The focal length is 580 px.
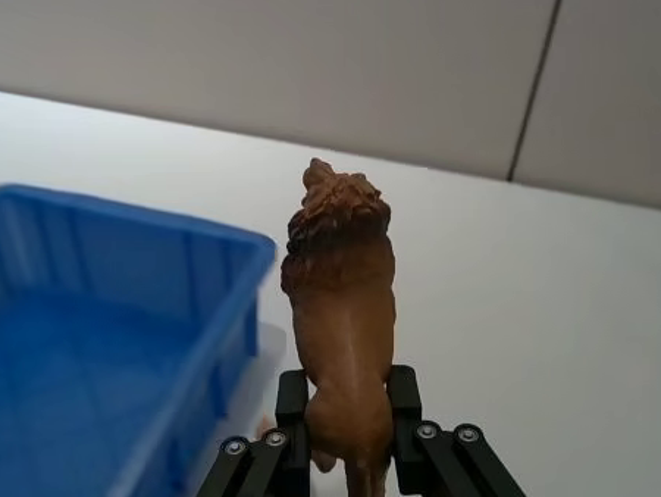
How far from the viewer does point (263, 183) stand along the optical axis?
0.508 meters

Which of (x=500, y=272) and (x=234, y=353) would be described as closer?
(x=234, y=353)

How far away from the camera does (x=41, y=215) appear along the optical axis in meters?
0.343

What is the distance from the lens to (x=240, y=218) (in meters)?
0.463

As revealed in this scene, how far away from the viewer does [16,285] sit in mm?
365

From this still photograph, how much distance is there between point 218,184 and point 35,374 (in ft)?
0.747

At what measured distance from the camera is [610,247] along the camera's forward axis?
0.465 m

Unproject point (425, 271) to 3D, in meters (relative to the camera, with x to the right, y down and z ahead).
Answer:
(0.070, 0.017, 0.427)

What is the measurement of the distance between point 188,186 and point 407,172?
0.652 feet

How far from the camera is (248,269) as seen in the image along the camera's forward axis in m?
0.300

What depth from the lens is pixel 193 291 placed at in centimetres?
34.8

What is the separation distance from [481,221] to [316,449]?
0.361m

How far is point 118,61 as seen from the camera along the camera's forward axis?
0.578 metres

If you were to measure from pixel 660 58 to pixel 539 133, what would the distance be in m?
0.108

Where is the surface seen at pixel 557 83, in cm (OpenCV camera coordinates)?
(19.2, -14.0, 48.6)

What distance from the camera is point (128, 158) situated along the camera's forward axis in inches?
20.63

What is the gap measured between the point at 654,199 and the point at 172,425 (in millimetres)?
475

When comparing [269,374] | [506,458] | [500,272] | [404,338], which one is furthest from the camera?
[500,272]

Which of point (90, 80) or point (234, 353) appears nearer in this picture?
point (234, 353)

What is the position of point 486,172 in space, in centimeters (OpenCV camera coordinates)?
(14.8, -7.2, 54.6)

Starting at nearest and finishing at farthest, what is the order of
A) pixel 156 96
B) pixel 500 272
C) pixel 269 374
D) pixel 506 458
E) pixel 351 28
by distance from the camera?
pixel 506 458, pixel 269 374, pixel 500 272, pixel 351 28, pixel 156 96

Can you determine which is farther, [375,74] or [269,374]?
[375,74]

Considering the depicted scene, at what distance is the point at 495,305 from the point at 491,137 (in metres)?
0.190
